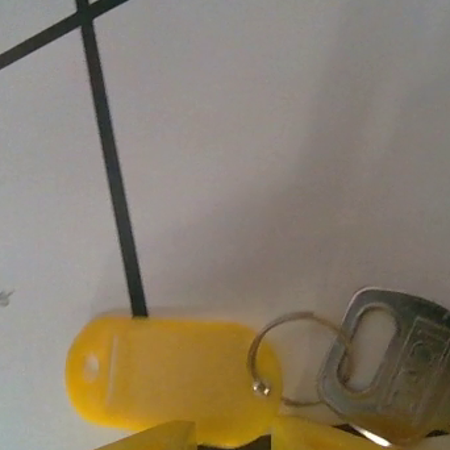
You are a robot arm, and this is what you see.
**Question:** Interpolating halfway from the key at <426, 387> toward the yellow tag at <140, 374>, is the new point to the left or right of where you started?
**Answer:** left

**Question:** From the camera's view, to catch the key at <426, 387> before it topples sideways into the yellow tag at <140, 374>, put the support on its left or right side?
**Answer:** left

